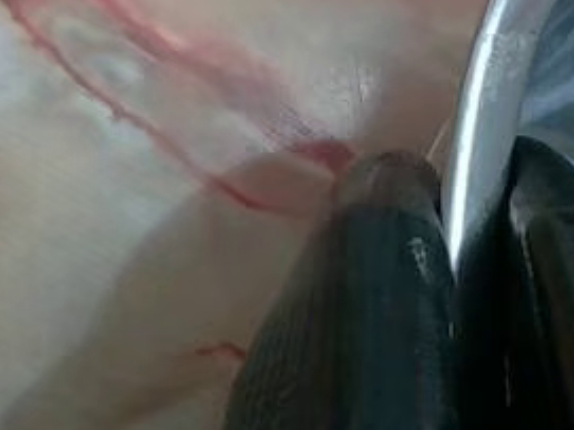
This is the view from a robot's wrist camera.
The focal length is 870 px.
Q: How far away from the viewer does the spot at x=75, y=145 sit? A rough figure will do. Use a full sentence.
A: The distance from the camera to the spot at x=75, y=145 comes out to 12 centimeters.
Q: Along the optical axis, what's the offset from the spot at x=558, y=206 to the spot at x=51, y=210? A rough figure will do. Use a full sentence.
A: Subtracting the depth of the spot at x=558, y=206 from that of the spot at x=51, y=210 gives 4 centimeters.
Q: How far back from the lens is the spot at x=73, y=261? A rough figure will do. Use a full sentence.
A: In camera coordinates, the spot at x=73, y=261 has a depth of 12 centimeters.
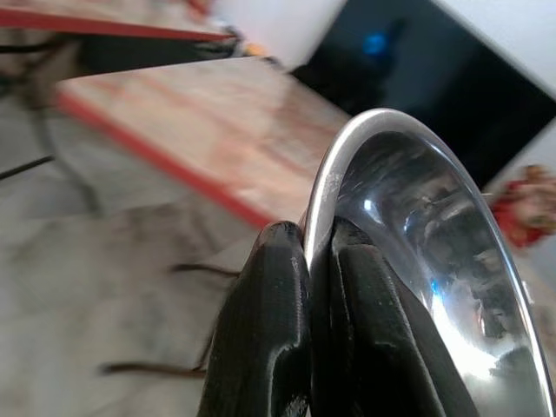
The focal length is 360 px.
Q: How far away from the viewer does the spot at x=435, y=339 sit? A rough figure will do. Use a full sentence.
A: The distance from the camera to the spot at x=435, y=339 comes out to 6 centimeters.
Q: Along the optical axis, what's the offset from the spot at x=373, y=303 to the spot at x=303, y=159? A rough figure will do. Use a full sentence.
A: Subtracting the depth of the spot at x=373, y=303 from that of the spot at x=303, y=159 gives 40 centimeters.
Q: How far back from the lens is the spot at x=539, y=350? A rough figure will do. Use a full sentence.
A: In camera coordinates, the spot at x=539, y=350 has a depth of 17 centimeters.
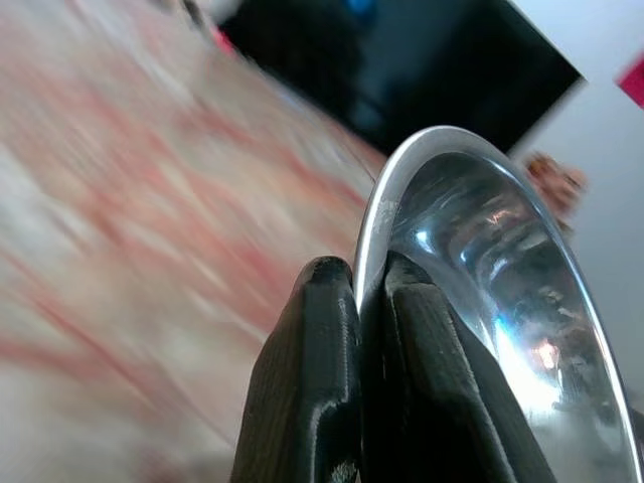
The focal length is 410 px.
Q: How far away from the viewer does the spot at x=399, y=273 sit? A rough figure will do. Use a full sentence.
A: The distance from the camera to the spot at x=399, y=273 comes out to 8 centimeters.
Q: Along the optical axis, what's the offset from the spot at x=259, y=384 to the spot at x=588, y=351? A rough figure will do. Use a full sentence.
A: Subtracting the depth of the spot at x=259, y=384 from that of the spot at x=588, y=351 gives 12 centimeters.
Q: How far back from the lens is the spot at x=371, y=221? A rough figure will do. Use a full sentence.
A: In camera coordinates, the spot at x=371, y=221 has a depth of 9 centimeters.
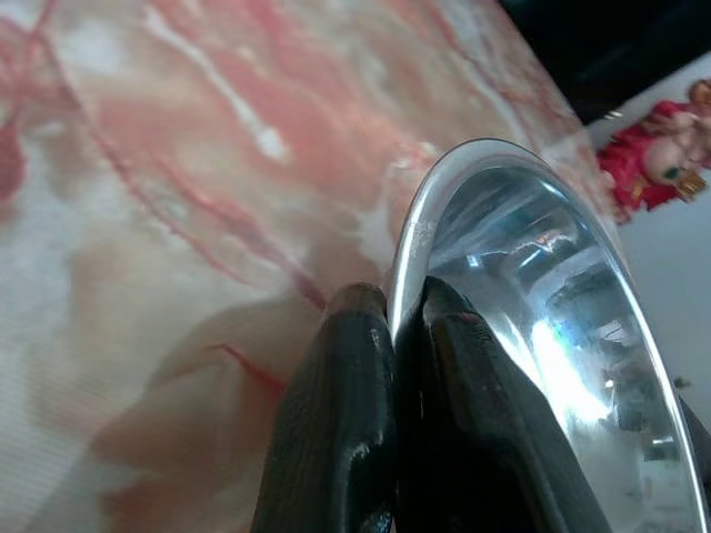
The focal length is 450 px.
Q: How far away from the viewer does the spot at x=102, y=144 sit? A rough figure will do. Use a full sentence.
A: The distance from the camera to the spot at x=102, y=144 comes out to 13 centimeters.
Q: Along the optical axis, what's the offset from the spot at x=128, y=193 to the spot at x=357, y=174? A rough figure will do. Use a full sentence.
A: Subtracting the depth of the spot at x=128, y=193 from that of the spot at x=357, y=174 gives 8 centimeters.
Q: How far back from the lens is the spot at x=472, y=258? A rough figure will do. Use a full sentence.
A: In camera coordinates, the spot at x=472, y=258 has a depth of 17 centimeters.
